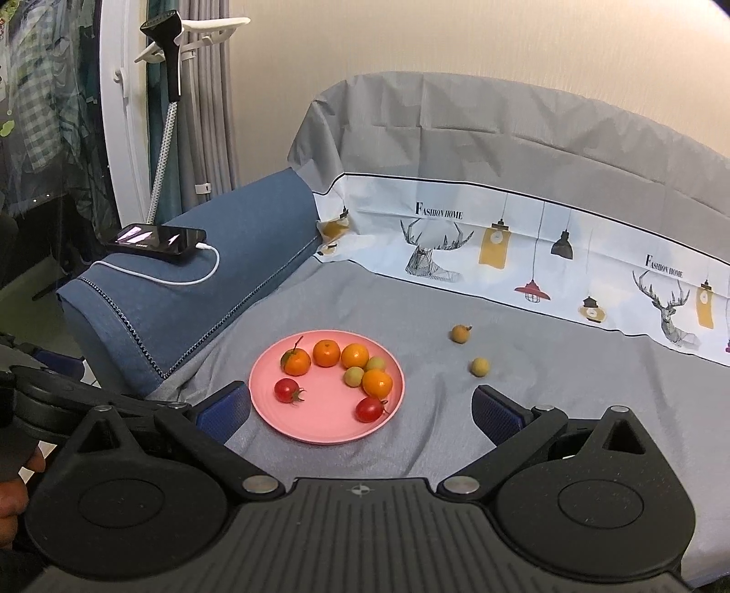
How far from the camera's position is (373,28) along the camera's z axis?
27.92 inches

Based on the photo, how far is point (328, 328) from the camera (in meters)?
0.555

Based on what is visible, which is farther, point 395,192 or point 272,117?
point 272,117

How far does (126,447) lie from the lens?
6.0 centimetres

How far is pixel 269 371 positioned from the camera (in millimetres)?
449

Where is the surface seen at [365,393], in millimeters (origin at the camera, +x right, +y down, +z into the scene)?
(4, 113, 436)

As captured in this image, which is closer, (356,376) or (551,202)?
(356,376)

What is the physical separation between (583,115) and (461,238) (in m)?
0.438

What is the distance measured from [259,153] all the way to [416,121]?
0.628 meters

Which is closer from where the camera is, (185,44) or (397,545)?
(397,545)

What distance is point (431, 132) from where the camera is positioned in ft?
2.276

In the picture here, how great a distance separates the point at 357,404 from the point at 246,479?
0.357 m

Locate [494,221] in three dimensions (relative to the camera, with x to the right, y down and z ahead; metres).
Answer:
(0.297, -0.190, 0.713)

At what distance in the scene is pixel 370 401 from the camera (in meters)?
0.400

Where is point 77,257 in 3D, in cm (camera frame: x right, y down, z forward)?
(-183.5, -31.3, 161.6)

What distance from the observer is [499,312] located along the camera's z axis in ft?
1.969

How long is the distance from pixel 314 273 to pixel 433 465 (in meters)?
0.461

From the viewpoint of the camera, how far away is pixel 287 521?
4.7 centimetres

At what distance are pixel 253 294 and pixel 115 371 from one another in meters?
0.285

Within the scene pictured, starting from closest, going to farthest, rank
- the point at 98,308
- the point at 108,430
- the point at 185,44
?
the point at 108,430 → the point at 98,308 → the point at 185,44

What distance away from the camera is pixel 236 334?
49.8cm

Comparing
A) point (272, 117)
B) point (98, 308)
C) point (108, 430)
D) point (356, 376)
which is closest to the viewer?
point (108, 430)

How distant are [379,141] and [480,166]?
0.240 meters
